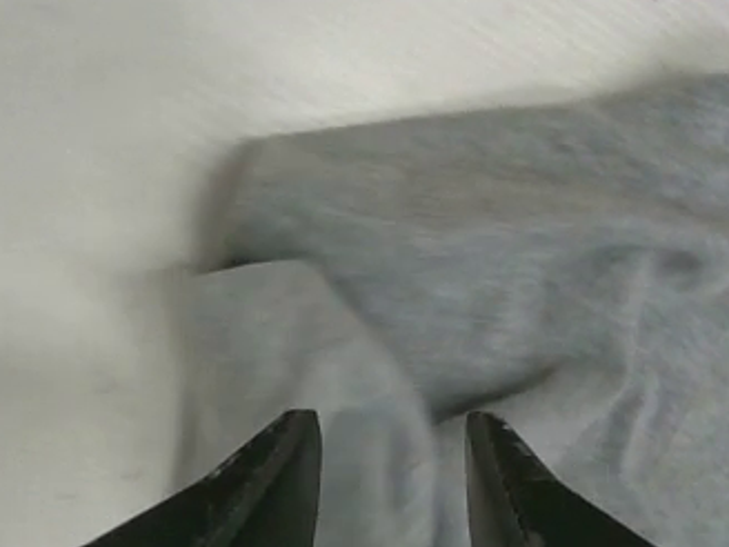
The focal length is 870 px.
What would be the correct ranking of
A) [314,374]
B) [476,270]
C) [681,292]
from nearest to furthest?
[314,374] < [476,270] < [681,292]

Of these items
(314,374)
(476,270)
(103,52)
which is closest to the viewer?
(314,374)

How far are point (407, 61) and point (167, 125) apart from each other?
0.235 ft

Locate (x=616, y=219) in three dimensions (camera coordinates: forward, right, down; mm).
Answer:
(244, 72, -15)

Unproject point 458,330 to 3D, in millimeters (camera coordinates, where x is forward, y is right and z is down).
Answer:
(265, 29, 18)

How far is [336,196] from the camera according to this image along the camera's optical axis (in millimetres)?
227

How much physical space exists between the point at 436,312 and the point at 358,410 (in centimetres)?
5.3

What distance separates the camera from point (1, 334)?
0.734ft

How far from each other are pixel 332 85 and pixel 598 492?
0.160 meters

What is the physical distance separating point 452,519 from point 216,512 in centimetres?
18.2

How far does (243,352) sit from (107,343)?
4.9cm

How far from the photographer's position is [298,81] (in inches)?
9.69

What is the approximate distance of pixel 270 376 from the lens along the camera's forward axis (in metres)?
0.203

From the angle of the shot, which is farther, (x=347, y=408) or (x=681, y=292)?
(x=681, y=292)

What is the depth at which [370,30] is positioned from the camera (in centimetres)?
25.2

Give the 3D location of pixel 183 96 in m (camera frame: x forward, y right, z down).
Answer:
(0.236, -0.048, -0.046)

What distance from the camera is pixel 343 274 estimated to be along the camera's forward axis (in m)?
0.234

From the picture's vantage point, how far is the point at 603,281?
0.262 meters

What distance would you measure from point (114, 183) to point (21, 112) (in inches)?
1.09

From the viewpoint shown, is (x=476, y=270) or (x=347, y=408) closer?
(x=347, y=408)

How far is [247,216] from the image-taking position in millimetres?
220

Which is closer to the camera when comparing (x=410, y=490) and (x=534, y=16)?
(x=410, y=490)

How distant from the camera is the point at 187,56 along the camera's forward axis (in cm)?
23.6
